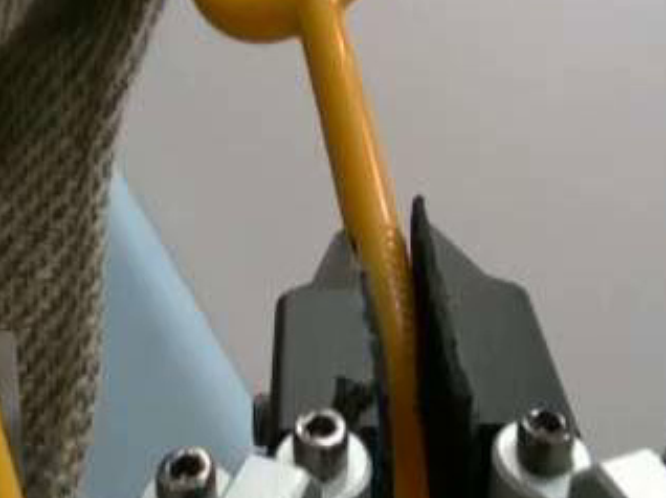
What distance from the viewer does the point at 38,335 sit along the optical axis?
0.163 metres

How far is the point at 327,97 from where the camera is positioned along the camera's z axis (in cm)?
13.5

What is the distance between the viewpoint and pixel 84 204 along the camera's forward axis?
166mm

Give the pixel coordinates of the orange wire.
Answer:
(350, 91)

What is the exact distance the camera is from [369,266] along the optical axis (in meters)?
0.123
